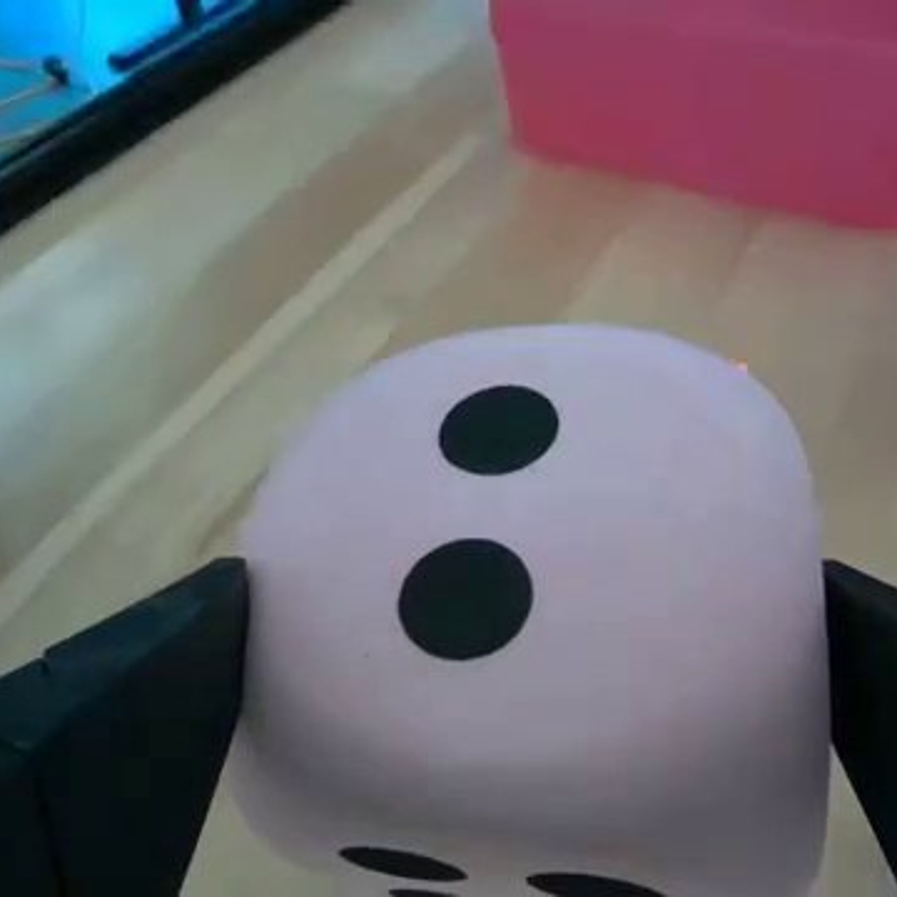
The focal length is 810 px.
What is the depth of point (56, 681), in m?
0.070
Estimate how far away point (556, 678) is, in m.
0.084
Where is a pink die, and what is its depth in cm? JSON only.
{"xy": [536, 718], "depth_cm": 8.3}
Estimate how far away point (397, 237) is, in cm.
31.4
